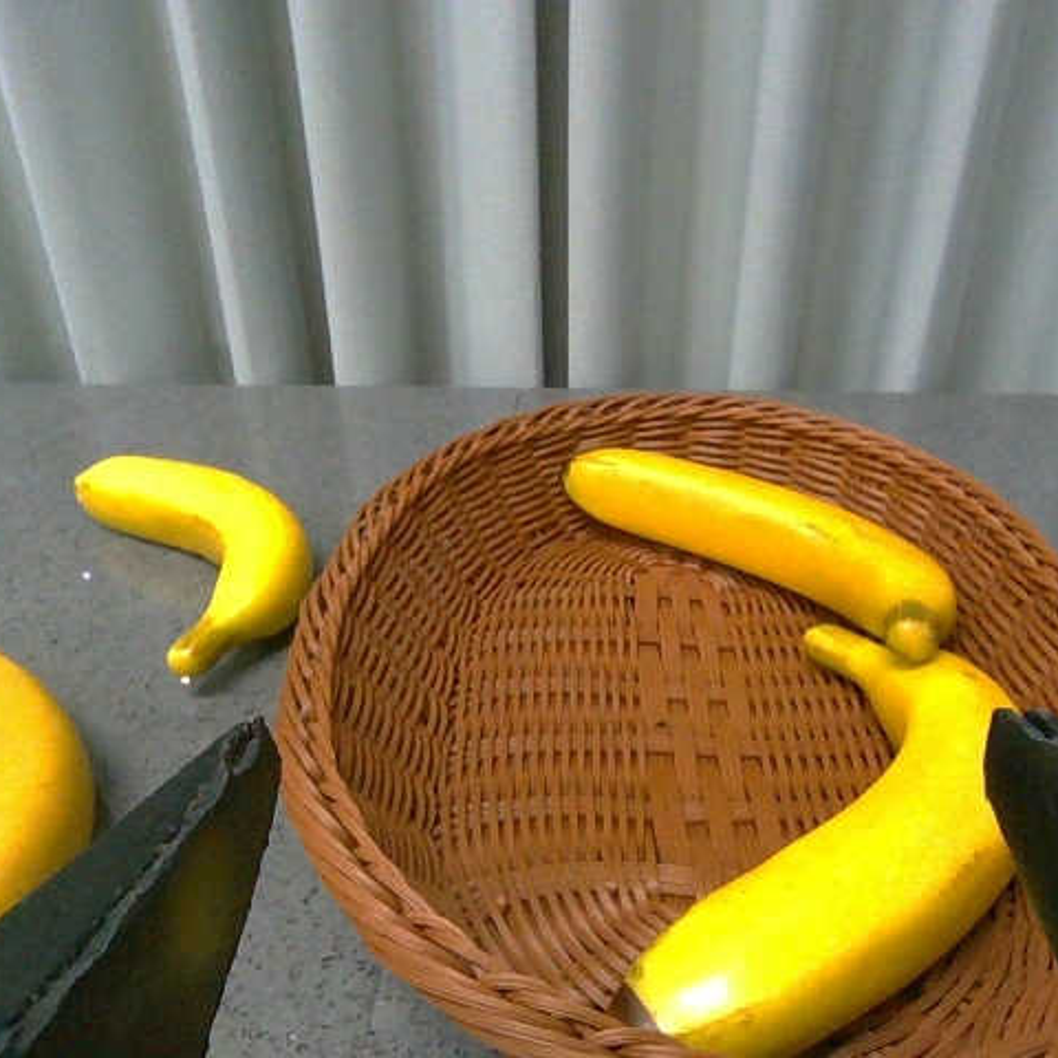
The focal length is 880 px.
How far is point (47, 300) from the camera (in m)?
0.65
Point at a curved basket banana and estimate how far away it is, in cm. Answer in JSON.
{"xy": [801, 541], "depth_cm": 35.5}
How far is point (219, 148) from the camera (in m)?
0.56
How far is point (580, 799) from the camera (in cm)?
28.1
